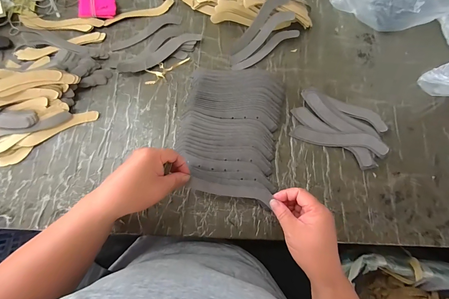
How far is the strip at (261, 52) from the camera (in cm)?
47.0
